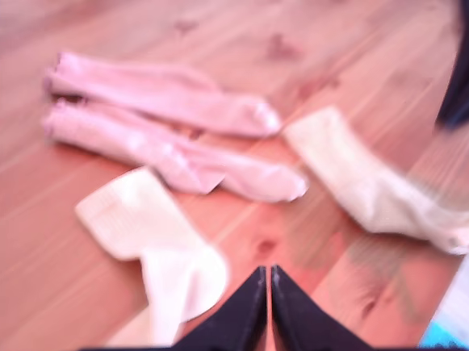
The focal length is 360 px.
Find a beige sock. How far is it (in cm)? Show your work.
Position in the image: (131, 215)
Opposite edges: (85, 197), (186, 319)
Size in the image = √((186 - 85)² + (319 - 197)²) = 158 px
True size ≈ 13.1 cm
Distance = focal length · true size / size in the image = 360 · 13.1 / 158 = 29.8 cm
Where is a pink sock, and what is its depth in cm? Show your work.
Position in the image: (106, 129)
Opposite edges: (50, 113), (293, 200)
Size in the image = √((293 - 50)² + (200 - 113)²) = 258 px
True size ≈ 23.8 cm
Distance = focal length · true size / size in the image = 360 · 23.8 / 258 = 33.2 cm
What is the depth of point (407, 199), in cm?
33.3
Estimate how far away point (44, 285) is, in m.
0.279
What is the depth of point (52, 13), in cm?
46.3
